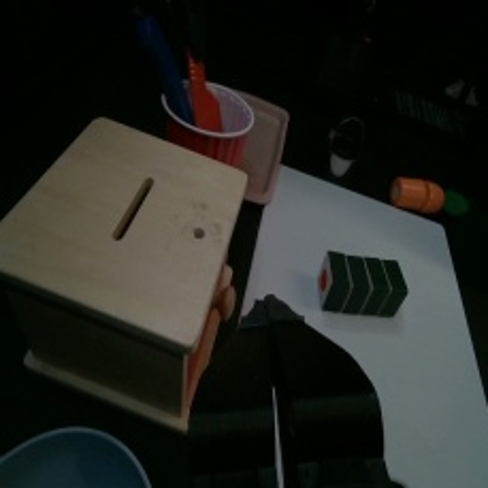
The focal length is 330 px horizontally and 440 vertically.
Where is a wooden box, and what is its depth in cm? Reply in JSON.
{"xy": [114, 269], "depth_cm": 22.3}
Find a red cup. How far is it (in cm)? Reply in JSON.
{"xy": [237, 118], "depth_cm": 37.4}
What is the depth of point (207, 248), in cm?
24.5
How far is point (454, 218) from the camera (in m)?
0.537
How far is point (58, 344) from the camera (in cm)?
26.2
